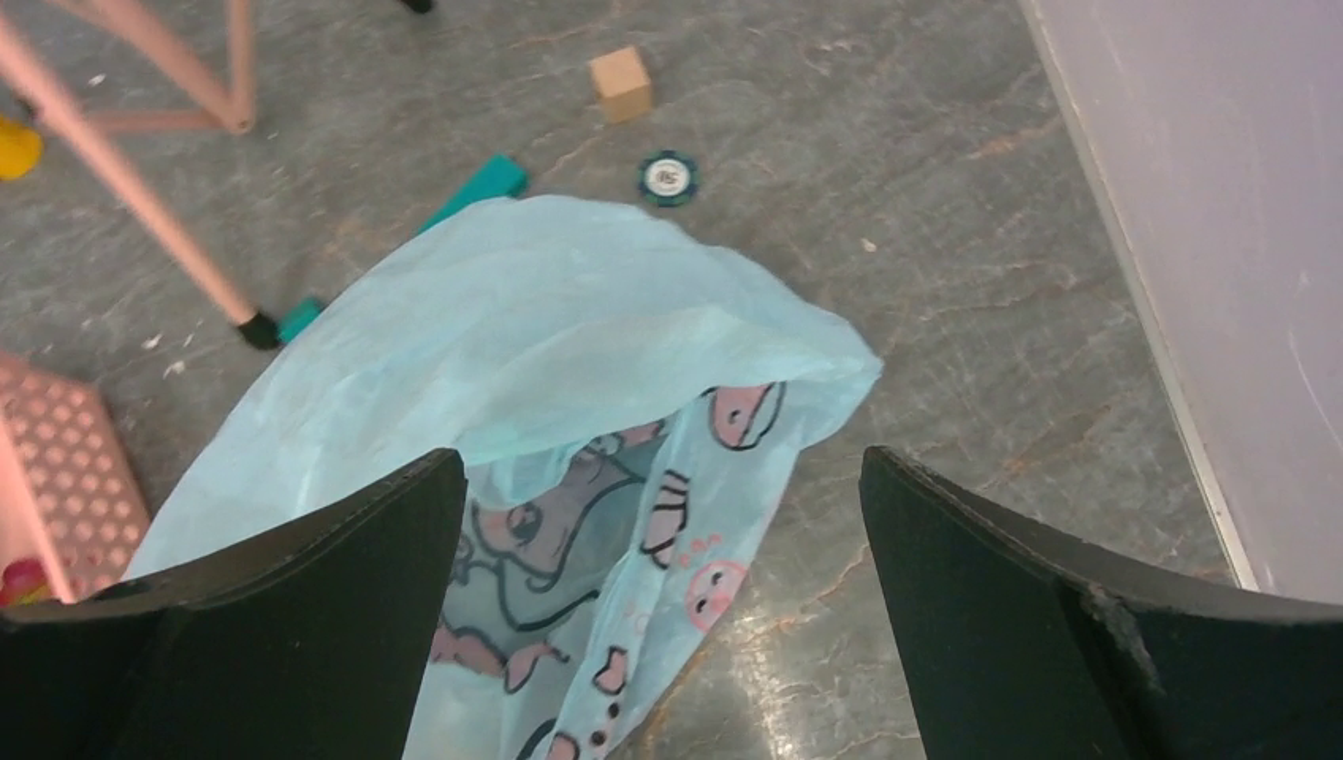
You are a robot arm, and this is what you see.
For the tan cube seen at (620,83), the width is 3 cm.
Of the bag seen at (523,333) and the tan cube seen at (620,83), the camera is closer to the bag.
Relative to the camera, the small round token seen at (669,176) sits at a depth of 44 cm.
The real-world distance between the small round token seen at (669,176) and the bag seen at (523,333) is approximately 21 cm.
